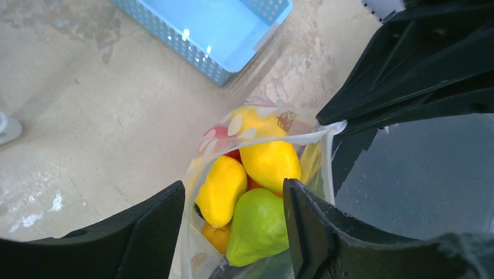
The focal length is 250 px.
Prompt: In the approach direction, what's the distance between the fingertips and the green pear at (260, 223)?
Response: 0.019 metres

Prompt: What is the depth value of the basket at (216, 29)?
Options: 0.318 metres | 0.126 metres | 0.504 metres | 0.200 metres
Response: 0.504 metres

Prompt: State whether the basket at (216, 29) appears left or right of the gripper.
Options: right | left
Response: left

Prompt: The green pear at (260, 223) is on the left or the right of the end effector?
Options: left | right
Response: right

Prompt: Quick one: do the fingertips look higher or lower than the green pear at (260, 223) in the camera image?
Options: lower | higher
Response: higher

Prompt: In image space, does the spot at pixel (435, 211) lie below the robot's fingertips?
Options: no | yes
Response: yes

